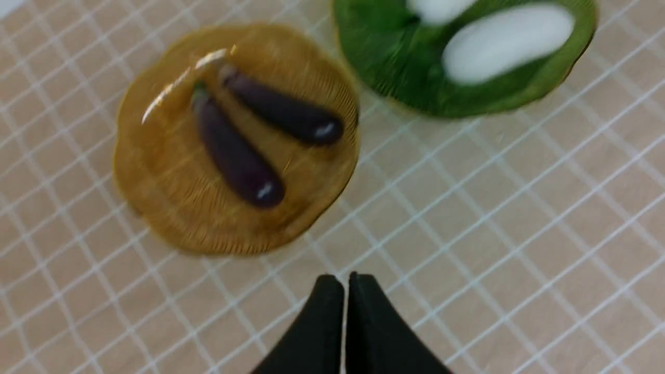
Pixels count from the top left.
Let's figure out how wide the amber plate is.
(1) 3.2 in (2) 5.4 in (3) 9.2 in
(3)
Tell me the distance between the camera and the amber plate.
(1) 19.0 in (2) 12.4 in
(1)
